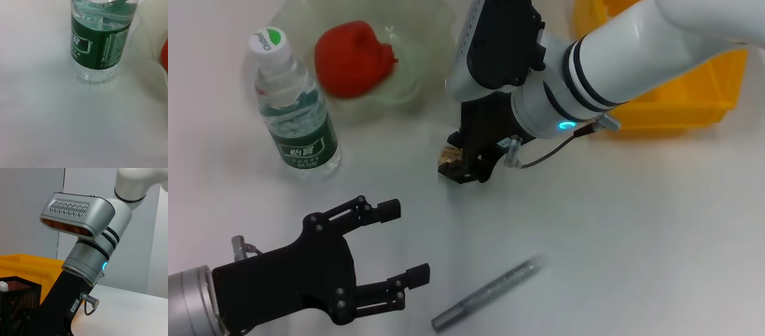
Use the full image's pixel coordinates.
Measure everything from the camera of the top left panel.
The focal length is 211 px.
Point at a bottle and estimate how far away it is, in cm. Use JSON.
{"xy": [98, 42], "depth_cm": 19.5}
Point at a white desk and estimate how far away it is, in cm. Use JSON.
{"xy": [46, 126], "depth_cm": 21.6}
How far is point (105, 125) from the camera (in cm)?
22.3
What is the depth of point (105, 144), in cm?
21.1
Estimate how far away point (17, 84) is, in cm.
24.2
